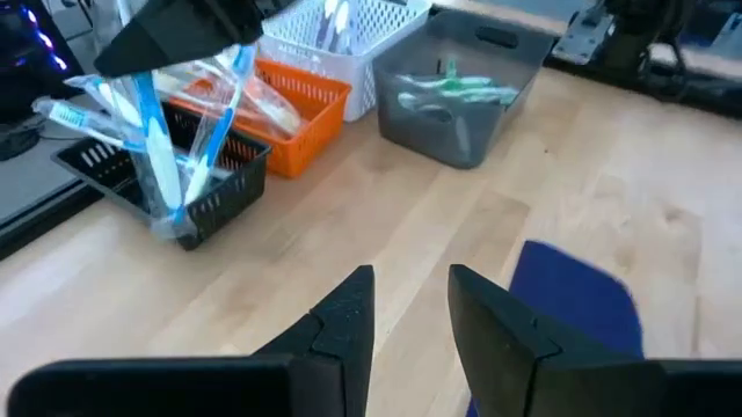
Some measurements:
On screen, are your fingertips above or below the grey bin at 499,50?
below
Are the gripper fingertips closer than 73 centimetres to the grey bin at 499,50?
yes
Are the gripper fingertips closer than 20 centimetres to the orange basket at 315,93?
no
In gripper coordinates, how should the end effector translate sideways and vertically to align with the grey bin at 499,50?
right by 14.0 centimetres, then up by 8.6 centimetres
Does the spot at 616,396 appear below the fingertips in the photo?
yes
